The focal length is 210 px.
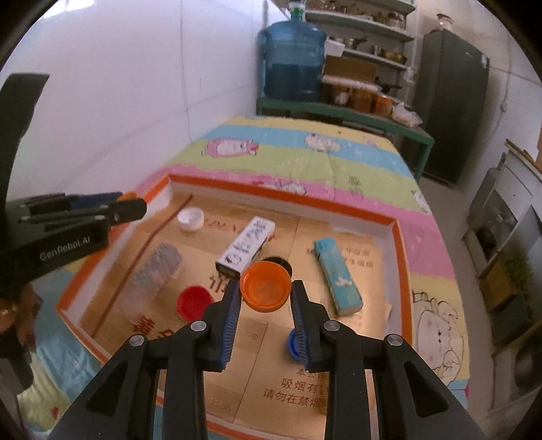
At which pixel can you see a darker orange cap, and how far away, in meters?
(265, 286), 0.122 meters

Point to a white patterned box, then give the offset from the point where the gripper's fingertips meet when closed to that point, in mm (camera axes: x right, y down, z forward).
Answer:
(246, 249), offset (-21, -20, 61)

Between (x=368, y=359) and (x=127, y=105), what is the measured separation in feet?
1.31

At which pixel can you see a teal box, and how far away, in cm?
(337,276), 17.3 cm

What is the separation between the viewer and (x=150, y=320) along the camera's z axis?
15.0 centimetres

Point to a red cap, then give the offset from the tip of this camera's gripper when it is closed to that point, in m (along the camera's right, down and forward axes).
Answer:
[193, 301], offset (-0.062, 0.021, 0.028)

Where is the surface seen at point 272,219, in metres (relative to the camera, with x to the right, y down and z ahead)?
(0.006, -0.014, 0.242)

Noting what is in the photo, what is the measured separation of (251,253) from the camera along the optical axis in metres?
0.19

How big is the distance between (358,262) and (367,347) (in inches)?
5.77

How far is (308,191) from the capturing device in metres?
0.29

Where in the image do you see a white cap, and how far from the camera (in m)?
[190,218], 0.223 m

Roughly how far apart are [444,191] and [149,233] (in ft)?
7.00

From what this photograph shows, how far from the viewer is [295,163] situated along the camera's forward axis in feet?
1.14

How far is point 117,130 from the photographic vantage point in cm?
23.4

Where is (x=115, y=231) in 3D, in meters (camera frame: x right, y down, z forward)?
(-0.169, -0.001, 0.189)

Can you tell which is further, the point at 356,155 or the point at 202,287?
the point at 356,155

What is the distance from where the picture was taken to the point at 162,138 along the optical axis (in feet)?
1.13

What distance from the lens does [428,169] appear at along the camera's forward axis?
4.772ft

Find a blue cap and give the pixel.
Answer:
(293, 344)

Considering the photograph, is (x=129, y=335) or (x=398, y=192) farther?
(x=398, y=192)

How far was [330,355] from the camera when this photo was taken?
0.204 ft

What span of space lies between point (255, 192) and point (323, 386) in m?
0.21

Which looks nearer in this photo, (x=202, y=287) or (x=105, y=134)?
(x=202, y=287)
